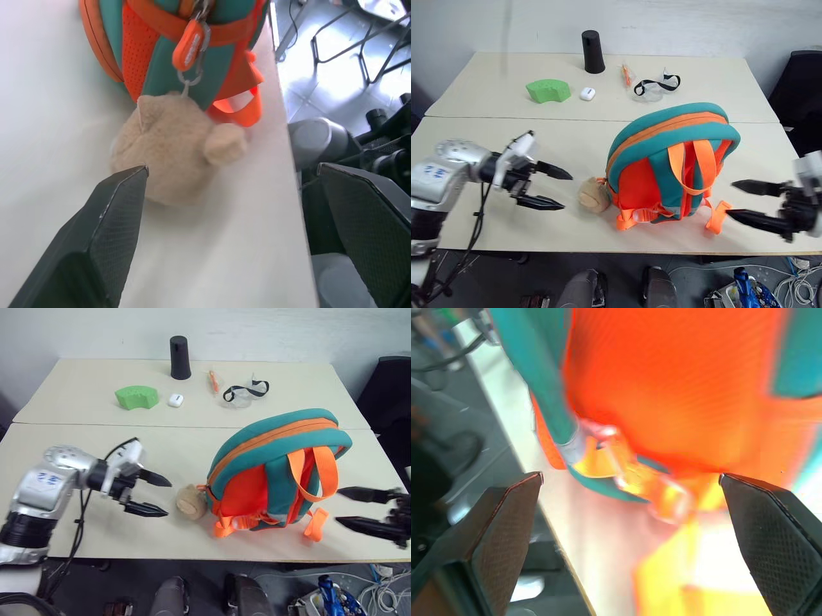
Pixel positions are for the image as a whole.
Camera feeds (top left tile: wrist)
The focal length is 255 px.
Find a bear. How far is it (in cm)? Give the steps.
Location: (170, 150)
Edge pixels: (126, 121), (213, 174)
Span in pixels = √((213 − 126)² + (174 − 121)²) = 102 px
True span ≈ 6.6 cm
Distance = focal length × true span / span in pixels = 255 × 6.6 / 102 = 16.5 cm
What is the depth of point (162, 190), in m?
0.16
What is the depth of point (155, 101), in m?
0.15
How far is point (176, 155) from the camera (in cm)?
15.3
